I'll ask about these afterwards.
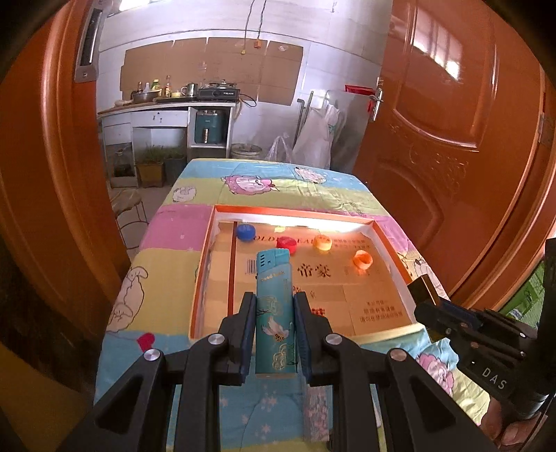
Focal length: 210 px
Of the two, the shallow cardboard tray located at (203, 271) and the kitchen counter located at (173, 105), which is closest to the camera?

shallow cardboard tray

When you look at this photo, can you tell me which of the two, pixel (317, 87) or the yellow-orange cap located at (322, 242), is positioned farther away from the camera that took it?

pixel (317, 87)

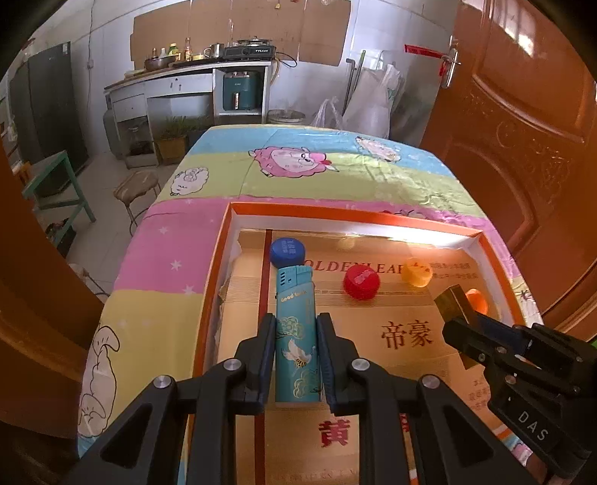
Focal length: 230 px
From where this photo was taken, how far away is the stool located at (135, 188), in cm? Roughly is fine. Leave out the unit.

87

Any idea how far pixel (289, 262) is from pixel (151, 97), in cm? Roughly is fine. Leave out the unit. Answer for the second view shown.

167

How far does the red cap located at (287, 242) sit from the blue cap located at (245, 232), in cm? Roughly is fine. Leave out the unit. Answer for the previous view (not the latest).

7

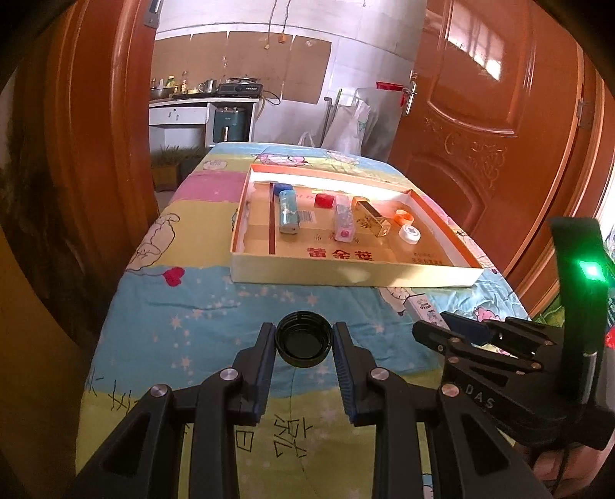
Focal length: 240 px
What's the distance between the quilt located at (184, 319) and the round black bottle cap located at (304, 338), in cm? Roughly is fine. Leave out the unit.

10

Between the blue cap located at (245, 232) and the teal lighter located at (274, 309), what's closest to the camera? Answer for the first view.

teal lighter

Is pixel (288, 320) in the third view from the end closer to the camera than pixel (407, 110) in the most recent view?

yes

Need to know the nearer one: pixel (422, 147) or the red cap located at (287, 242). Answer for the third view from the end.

red cap located at (287, 242)

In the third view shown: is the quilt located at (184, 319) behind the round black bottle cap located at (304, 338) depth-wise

yes

